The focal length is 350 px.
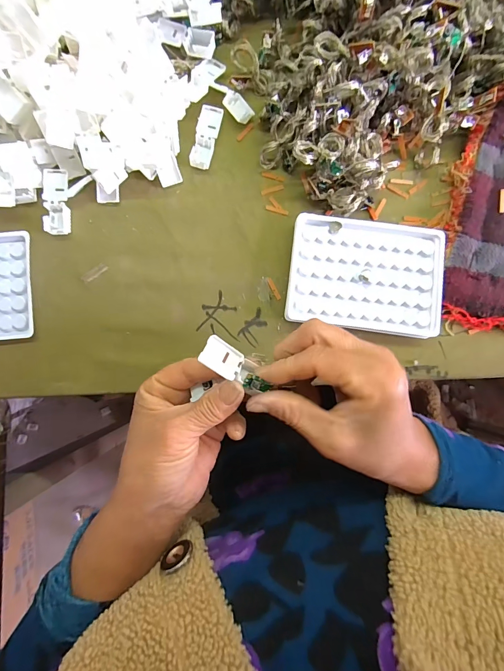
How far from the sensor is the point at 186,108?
302mm

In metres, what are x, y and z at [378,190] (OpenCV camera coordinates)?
(0.117, -0.136, 0.320)

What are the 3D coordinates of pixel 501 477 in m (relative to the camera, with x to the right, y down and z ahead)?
(0.180, 0.103, 0.256)

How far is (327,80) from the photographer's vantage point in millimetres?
278

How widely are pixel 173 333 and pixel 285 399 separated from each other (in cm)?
13.2

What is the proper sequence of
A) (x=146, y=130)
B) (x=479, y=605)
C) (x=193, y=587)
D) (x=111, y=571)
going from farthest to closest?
(x=146, y=130), (x=111, y=571), (x=193, y=587), (x=479, y=605)

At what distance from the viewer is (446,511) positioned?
0.768ft

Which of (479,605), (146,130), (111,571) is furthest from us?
(146,130)

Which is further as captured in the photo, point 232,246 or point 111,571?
point 232,246

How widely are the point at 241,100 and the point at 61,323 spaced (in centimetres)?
25.9

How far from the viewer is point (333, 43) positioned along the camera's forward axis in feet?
0.93

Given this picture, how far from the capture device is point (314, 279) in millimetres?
300

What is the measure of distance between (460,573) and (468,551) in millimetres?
14

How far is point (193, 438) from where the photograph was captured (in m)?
0.23

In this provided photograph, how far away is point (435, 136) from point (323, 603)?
370 millimetres

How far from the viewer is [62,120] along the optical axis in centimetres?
27.2

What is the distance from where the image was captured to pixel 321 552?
23.9cm

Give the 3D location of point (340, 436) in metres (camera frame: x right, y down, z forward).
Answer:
(0.053, 0.060, 0.209)

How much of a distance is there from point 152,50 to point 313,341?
29.6 cm

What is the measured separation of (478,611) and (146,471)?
7.76 inches

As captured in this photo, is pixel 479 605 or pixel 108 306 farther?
pixel 108 306

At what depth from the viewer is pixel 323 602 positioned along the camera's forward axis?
0.711 ft
